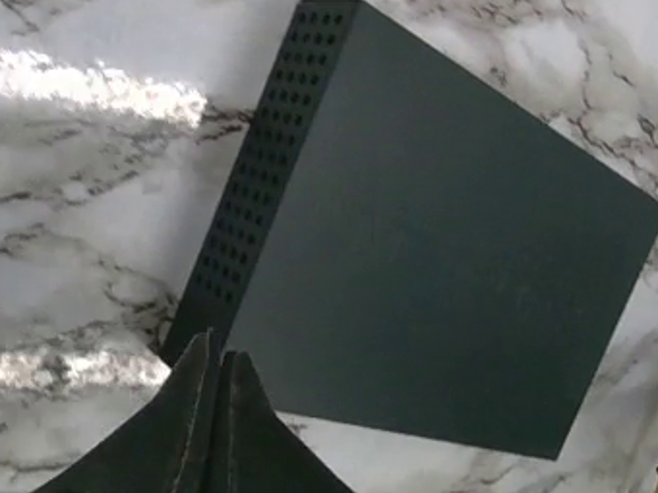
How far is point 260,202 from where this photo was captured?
180 mm

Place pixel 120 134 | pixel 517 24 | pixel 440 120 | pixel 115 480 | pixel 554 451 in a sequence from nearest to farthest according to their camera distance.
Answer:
pixel 115 480 < pixel 120 134 < pixel 440 120 < pixel 517 24 < pixel 554 451

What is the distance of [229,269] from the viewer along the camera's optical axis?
0.181 metres

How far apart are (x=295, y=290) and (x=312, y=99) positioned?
0.045m

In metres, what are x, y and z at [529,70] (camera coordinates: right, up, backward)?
(0.064, 0.056, -0.252)

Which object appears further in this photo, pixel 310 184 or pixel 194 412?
pixel 310 184

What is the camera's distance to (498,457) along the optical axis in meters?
0.300

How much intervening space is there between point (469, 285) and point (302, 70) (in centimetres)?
8.1

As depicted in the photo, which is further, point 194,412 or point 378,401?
point 378,401

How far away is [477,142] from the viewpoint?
8.18 inches

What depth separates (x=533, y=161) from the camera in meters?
0.224

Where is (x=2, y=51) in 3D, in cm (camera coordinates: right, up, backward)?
(-6.8, 4.1, -15.2)

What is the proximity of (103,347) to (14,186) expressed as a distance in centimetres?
4.7

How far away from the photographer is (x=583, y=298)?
25.8 cm

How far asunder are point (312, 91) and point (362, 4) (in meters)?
0.022

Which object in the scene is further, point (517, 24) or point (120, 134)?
point (517, 24)

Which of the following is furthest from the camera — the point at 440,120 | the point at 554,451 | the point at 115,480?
the point at 554,451

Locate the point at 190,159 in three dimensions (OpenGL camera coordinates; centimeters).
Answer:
(-3.4, 2.1, -18.6)

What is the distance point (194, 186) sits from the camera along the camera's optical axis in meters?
0.188

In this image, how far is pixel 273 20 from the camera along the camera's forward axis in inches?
7.47

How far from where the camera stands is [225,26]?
182mm

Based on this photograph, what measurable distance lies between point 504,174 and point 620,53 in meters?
0.093

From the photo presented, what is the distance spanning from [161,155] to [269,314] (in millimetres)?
46
